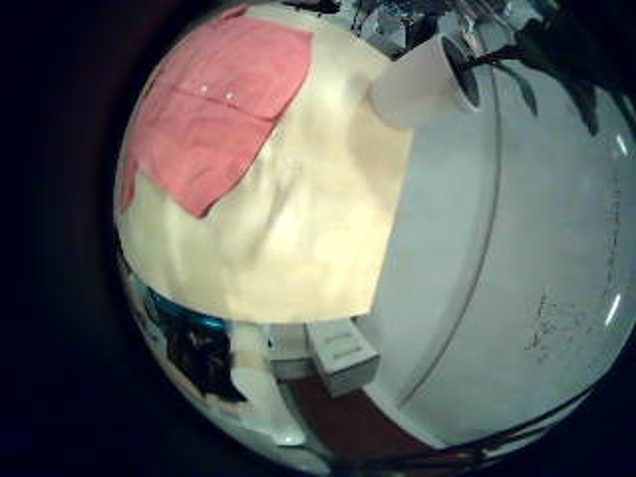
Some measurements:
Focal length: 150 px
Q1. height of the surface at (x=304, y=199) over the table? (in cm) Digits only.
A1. 0.0

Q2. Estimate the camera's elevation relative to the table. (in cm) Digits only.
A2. 30.9

